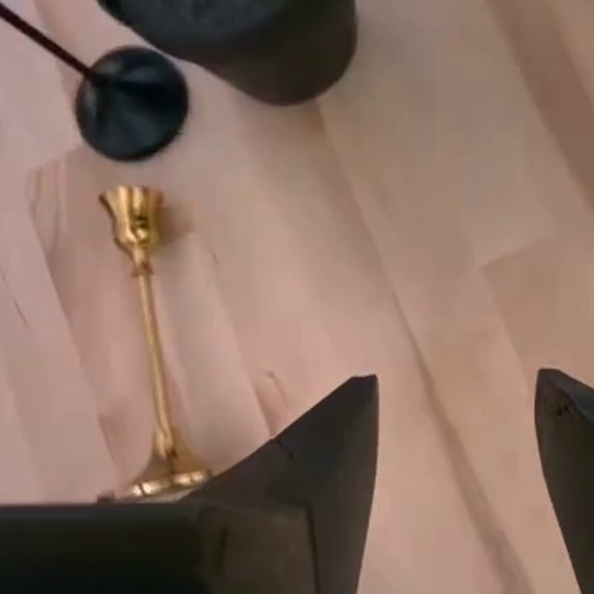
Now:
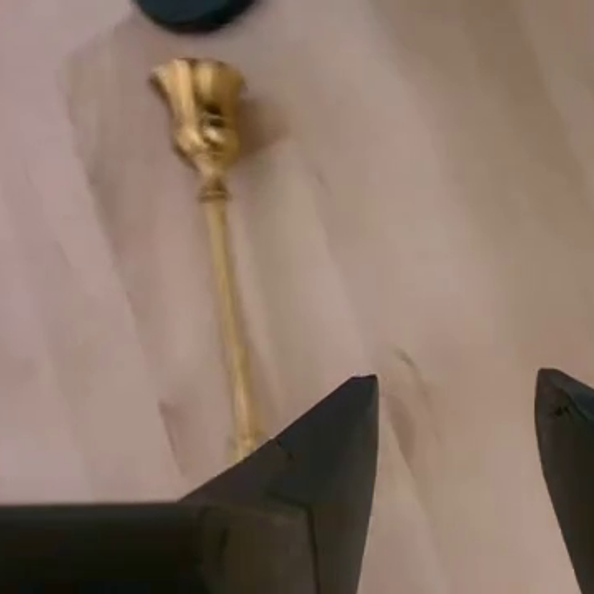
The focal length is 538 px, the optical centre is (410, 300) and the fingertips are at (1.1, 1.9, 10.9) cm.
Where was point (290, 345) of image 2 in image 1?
[196, 372]
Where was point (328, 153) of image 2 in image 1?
[221, 241]
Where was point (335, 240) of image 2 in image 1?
[226, 299]
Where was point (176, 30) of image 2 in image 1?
[114, 158]
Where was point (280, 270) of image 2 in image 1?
[189, 321]
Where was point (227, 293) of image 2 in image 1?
[152, 339]
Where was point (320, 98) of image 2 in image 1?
[215, 206]
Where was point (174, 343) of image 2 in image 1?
[112, 374]
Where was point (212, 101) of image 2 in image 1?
[141, 214]
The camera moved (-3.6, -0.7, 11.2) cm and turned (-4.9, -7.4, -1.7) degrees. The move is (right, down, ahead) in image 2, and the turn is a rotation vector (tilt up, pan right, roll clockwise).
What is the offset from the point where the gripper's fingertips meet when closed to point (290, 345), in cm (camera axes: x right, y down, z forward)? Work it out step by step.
Same point in image 1: (196, 372)
Lens distortion: small
Corrected for the turn = (196, 372) rotated by (4.9, 7.4, 1.7) degrees = (273, 318)
Shift in y = 318 - 345 = -27 px
Pixels from centre = 318 - 300 = 18 px
Depth = (focal length * move down - pixels from centre * move ahead) / shift = (538 * (-0.7) - 18 * 11.2) / (-27) = (-376.6 - 201.6) / (-27) = -578.2 / (-27) = 21.4 cm
Right of the camera = (x - centre x) * depth / focal length = (290 - 410) * 21.4 / 538 = -4.8 cm
Down from the camera = (y - centre y) * depth / focal length = (345 - 300) * 21.4 / 538 = 1.8 cm
From the fingertips = (right, down, depth) - fingertips = (-4.8, 1.8, 21.4) - (1.1, 1.9, 10.9) = (-5.9, -0.1, 10.5) cm
Is that point where the fingertips would close? no
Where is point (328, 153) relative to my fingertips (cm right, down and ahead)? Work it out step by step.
Same point in image 1: (221, 241)
Lens distortion: small
Corrected for the turn = (221, 241) rotated by (4.9, 7.4, 1.7) degrees = (297, 192)
Shift in y = 192 - 153 = 39 px
Pixels from centre = 192 - 300 = -108 px
Depth = (focal length * move down - pixels from centre * move ahead) / shift = (538 * (-0.7) - (-108) * 11.2) / 39 = (-376.6 - (-1209.6)) / 39 = 833 / 39 = 21.4 cm
Right of the camera = (x - centre x) * depth / focal length = (328 - 410) * 21.4 / 538 = -3.3 cm
Down from the camera = (y - centre y) * depth / focal length = (153 - 300) * 21.4 / 538 = -5.8 cm
From the fingertips = (right, down, depth) - fingertips = (-3.3, -5.8, 21.4) - (1.1, 1.9, 10.9) = (-4.4, -7.7, 10.5) cm
Is that point where the fingertips would close? no
